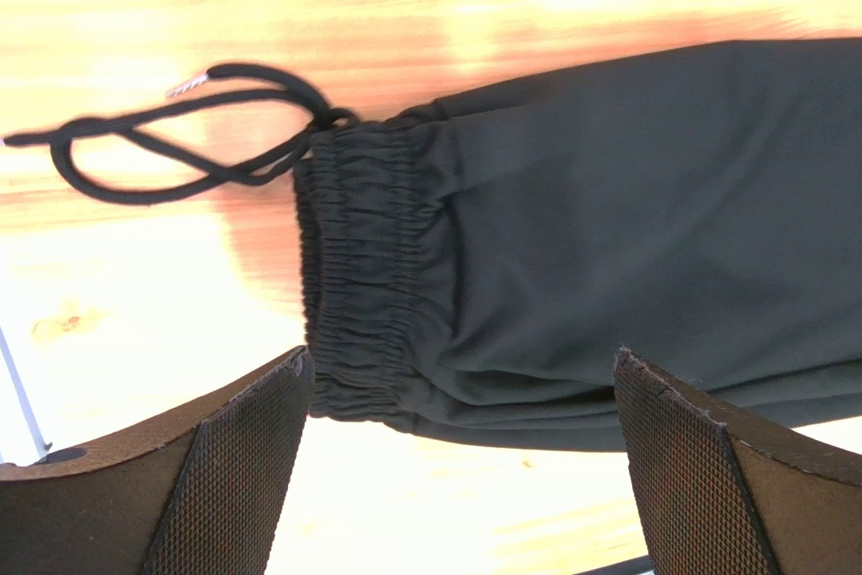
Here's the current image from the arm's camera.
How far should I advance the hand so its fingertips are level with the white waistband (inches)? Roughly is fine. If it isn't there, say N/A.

N/A

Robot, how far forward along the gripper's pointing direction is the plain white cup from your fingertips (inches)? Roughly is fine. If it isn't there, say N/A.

N/A

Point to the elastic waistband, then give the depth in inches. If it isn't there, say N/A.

(349, 276), 8 inches

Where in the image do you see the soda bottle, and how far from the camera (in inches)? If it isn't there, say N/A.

N/A

